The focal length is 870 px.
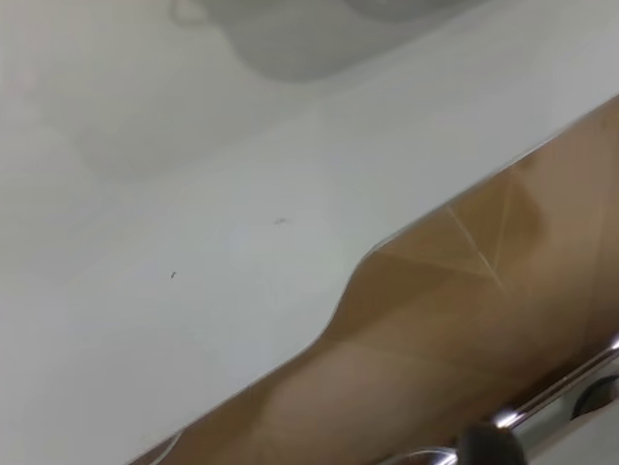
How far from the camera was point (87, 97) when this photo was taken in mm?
451

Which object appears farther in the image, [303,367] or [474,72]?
[303,367]

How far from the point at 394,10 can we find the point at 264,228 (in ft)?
0.45

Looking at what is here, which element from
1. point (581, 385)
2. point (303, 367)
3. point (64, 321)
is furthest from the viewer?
point (303, 367)

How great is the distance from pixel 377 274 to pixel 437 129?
35.54 inches

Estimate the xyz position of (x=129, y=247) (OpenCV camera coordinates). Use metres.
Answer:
(-0.089, 0.008, 0.438)

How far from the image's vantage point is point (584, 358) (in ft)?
4.45

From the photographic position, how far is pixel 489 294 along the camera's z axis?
1.36 metres

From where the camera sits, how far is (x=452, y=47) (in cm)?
46.6

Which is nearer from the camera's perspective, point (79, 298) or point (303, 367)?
point (79, 298)

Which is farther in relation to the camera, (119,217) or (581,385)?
(581,385)

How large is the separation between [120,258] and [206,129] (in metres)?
0.08

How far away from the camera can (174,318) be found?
1.416 ft

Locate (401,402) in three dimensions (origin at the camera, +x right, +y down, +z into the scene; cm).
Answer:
(14.0, 26.0, 131.3)

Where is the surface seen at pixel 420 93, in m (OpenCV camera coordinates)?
(0.058, -0.073, 0.460)

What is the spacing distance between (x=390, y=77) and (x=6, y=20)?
0.639ft

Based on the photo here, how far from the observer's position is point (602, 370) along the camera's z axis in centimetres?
89.1

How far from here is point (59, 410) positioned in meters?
0.42

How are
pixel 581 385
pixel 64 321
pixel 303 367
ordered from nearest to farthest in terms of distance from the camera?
pixel 64 321 < pixel 581 385 < pixel 303 367

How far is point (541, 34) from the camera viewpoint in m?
0.47

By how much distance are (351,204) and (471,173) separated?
0.212ft

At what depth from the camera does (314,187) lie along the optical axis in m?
0.45

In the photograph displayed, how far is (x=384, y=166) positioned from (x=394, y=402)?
35.99 inches
